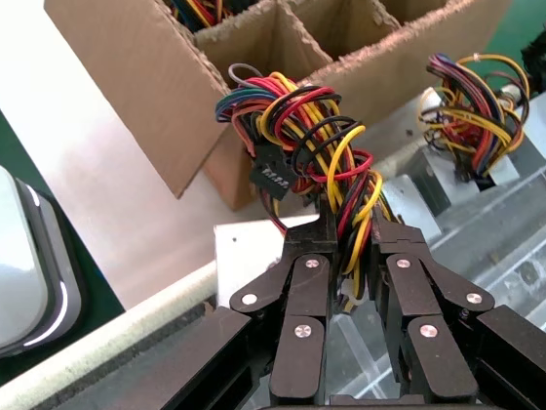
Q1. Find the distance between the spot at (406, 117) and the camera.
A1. The depth is 0.649 metres.

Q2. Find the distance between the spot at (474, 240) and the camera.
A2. The depth is 0.512 metres.

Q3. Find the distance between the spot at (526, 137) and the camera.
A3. The depth is 0.396 metres.

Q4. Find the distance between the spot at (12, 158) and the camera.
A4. The depth is 1.388 metres.

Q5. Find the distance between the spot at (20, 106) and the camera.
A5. The depth is 0.597 metres.

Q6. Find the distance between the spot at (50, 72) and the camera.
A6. The depth is 0.614 metres.

